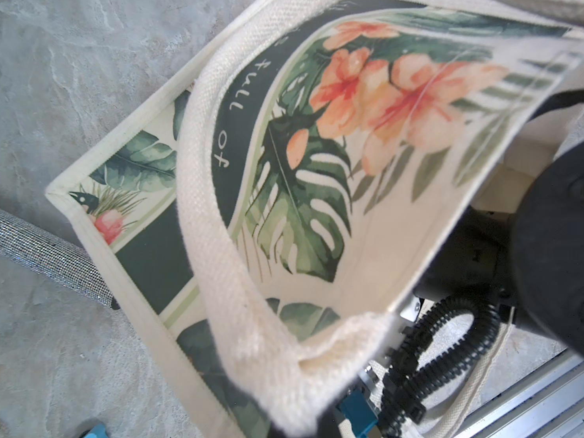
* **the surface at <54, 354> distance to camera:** 11 inches
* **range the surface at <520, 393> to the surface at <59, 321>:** 21 inches
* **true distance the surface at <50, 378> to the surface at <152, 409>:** 4 inches
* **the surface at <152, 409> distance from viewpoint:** 11 inches
